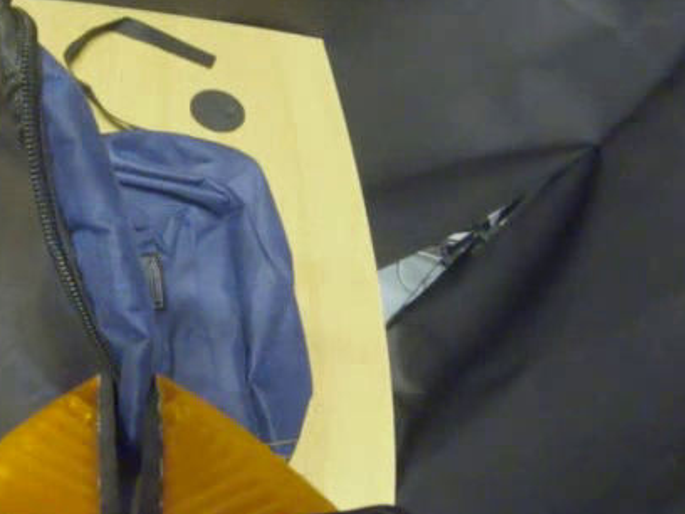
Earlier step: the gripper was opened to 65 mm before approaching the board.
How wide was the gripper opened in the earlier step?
65 mm

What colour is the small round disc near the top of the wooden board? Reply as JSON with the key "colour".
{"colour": "black"}

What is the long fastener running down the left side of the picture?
A zip

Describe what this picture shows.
A blue fabric item lies on a pale wooden board with a dark round disc and a strap, with creased black material to the right and orange gripper fingers at the bottom left.

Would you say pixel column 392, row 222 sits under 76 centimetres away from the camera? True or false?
false

